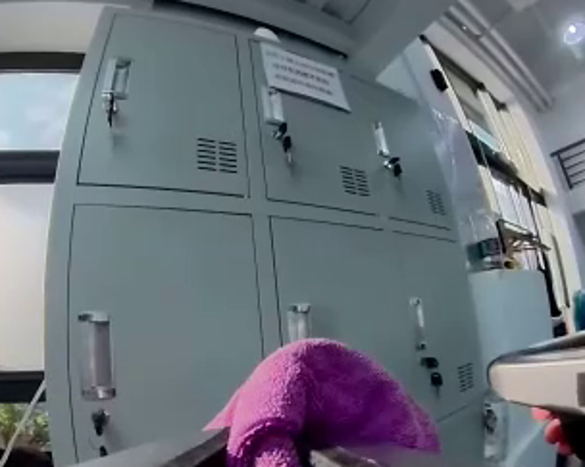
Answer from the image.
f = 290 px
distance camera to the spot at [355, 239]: 551 millimeters
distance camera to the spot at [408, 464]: 64 millimeters
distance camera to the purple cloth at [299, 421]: 84 millimeters
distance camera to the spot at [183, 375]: 318 millimeters
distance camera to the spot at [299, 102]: 611 millimeters
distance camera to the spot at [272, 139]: 533 millimeters
